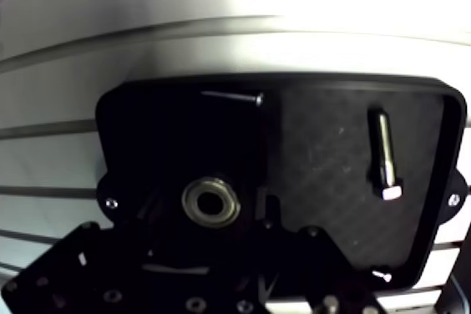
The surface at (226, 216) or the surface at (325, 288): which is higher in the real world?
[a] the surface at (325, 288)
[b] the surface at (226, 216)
[a]
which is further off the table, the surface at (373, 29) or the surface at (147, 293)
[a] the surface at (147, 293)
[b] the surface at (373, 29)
[a]
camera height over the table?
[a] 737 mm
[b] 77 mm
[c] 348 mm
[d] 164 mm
[d]
